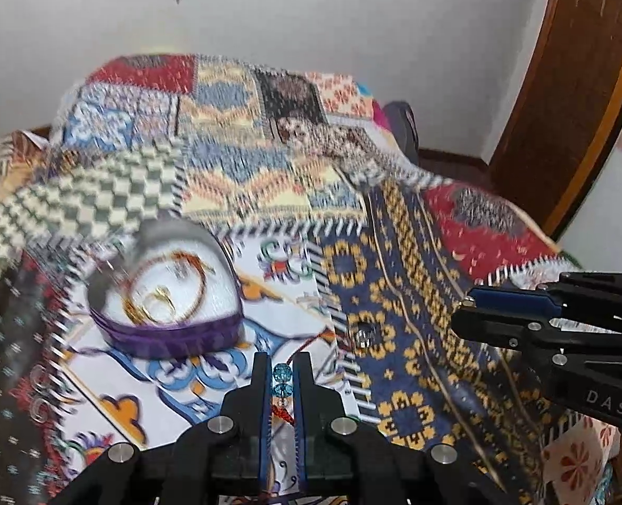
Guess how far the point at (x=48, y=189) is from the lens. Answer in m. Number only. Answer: 0.271
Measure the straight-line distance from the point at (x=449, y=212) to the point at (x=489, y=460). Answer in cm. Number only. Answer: 27.4
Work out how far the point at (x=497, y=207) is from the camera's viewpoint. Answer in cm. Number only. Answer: 35.8
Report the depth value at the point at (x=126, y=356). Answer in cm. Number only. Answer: 16.9
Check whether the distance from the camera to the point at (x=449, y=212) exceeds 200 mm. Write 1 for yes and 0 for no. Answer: 1
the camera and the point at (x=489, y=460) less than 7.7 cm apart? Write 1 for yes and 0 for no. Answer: 0
